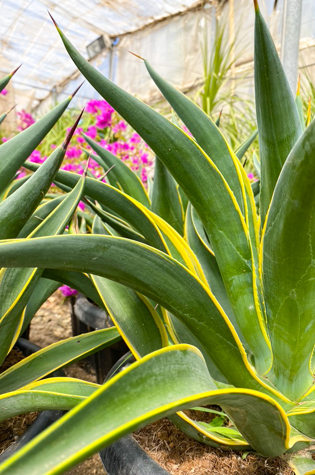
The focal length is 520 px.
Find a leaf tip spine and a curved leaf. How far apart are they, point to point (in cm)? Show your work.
Leaf tip spine: pixel (72, 132), depth ≈ 48.8 cm
Curved leaf: pixel (273, 112), depth ≈ 51.8 cm
Difference across the image ≈ 19.7 cm
Depth difference = 51.8 − 48.8 = 3.0 cm
Total distance = √(difference across the image² + depth difference²) = √(19.7² + 3.0²) = 19.9 cm
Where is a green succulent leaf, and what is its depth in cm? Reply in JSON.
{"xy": [205, 202], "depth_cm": 53.8}
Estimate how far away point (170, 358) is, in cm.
39.5
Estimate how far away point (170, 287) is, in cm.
46.3
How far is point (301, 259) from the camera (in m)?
0.461
